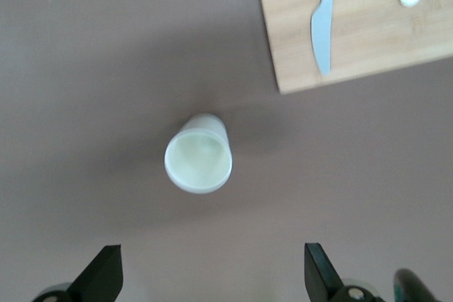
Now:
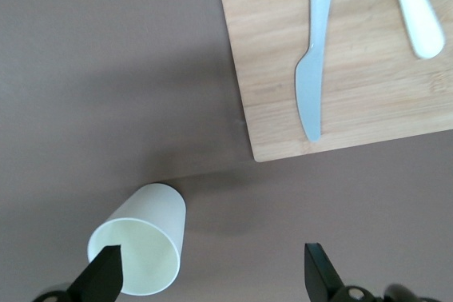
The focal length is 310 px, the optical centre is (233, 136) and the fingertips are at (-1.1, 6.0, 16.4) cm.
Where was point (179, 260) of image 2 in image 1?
[232, 158]
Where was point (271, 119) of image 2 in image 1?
[292, 59]
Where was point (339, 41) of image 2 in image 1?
out of view
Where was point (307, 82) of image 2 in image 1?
[320, 28]
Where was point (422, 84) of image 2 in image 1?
[406, 25]
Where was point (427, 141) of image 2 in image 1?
[411, 72]
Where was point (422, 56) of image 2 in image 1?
[405, 4]
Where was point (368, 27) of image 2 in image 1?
out of view
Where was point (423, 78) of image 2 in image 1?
[406, 21]
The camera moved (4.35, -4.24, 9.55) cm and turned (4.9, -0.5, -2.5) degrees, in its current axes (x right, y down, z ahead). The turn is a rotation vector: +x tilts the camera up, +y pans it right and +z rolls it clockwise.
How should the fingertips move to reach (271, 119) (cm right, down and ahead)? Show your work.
Same point in image 1: (292, 59)
Lens distortion: small
With the camera's turn undone = (292, 59) rotated by (-4.9, 0.5, 2.5) degrees = (296, 89)
Parallax in y = 89 - 119 = -30 px
Pixels from centre = 89 - 136 = -47 px
Depth = (focal length × move down - pixels from centre × move ahead) / parallax = (310 × (-4.24) - (-47) × 9.55) / (-30) = (-1314.4 - (-448.85)) / (-30) = -865.55 / (-30) = 28.9 cm
Right of the camera = (x - centre x) × depth / focal length = (271 - 233) × 28.9 / 310 = 3.5 cm
Down from the camera = (y - centre y) × depth / focal length = (119 - 136) × 28.9 / 310 = -1.6 cm
Offset = (right, down, depth) - fingertips = (3.5, -1.6, 28.9) - (-1.1, 6.0, 16.4) = (4.6, -7.6, 12.5) cm
Would closing now pinch that exact spot? no
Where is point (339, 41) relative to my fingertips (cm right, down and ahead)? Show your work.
Same point in image 1: out of view, so can't triangulate
Estimated depth ≈ 25.7 cm
Right of the camera = (x - centre x) × depth / focal length = (339 - 233) × 25.7 / 310 = 8.8 cm
Down from the camera = (y - centre y) × depth / focal length = (41 - 136) × 25.7 / 310 = -7.9 cm
Offset = (right, down, depth) - fingertips = (8.8, -7.9, 25.7) - (-1.1, 6.0, 16.4) = (9.9, -13.9, 9.3) cm
Would closing now pinch that exact spot? no
